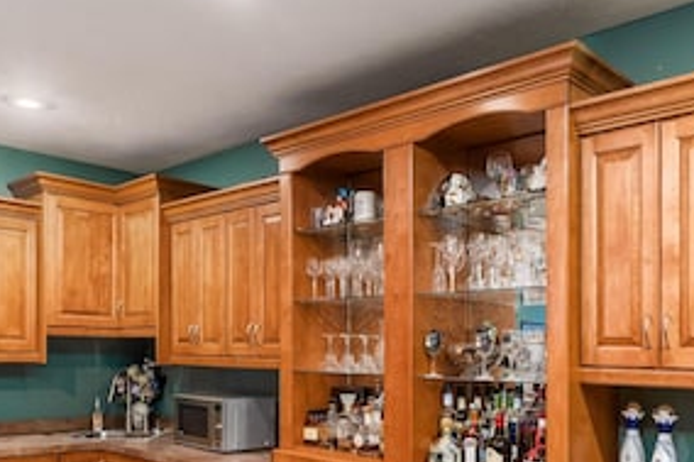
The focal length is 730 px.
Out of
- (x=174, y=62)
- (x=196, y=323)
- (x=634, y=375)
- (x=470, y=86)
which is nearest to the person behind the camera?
(x=634, y=375)

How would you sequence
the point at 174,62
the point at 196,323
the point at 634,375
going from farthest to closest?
the point at 196,323 → the point at 174,62 → the point at 634,375

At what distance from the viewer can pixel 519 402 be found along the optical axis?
8.78 feet

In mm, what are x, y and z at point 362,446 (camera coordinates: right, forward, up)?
(72, 3126, -956)

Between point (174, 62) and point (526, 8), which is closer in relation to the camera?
point (526, 8)

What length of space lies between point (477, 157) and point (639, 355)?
45.3 inches

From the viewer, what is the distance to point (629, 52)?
2818 millimetres

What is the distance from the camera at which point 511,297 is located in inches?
112

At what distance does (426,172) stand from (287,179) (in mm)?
776

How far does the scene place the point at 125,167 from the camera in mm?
5204

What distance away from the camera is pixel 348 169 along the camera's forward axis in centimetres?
355

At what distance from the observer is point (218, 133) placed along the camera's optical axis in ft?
14.4

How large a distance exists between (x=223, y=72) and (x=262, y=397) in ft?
5.57

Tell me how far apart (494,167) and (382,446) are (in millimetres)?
1210

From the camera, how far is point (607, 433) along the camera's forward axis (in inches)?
98.5

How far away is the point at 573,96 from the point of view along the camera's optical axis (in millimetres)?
2486

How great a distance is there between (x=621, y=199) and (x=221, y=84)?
2.01 m

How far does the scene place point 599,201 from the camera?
2.42m

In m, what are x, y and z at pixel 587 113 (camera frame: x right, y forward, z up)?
(0.81, 2.48, 0.38)

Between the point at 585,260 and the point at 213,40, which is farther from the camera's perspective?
the point at 213,40

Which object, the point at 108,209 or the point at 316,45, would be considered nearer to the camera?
the point at 316,45

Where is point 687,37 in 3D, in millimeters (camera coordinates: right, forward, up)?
(1216, 2669, 673)

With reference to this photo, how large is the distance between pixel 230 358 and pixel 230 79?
4.59 ft
